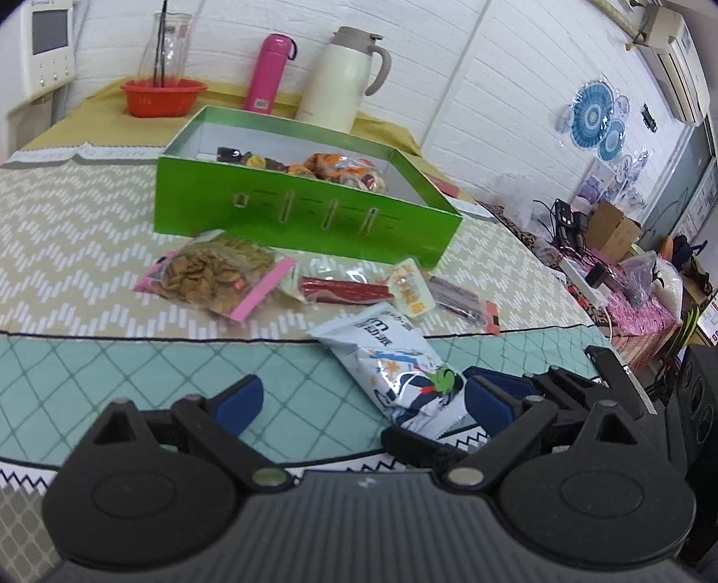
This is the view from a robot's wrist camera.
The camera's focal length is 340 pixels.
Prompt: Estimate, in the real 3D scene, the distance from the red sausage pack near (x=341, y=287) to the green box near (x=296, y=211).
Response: 7.3 cm

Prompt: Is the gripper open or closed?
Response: The gripper is open.

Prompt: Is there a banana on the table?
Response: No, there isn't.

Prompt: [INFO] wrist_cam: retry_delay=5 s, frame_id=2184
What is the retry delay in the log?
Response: The retry delay is 5 s.

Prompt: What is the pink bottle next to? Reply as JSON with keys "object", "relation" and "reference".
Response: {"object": "pink bottle", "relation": "next to", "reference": "cream jug"}

